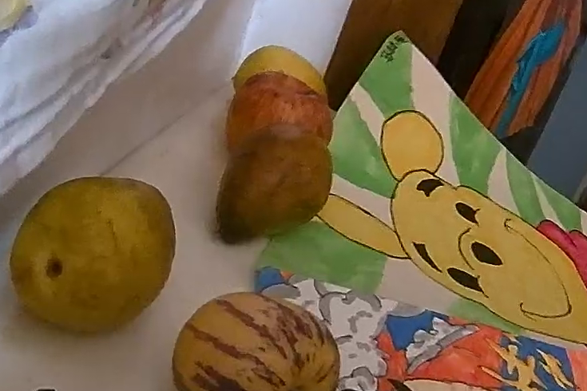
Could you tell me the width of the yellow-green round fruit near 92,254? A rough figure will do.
6 centimeters

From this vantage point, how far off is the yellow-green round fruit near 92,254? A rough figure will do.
19 centimeters

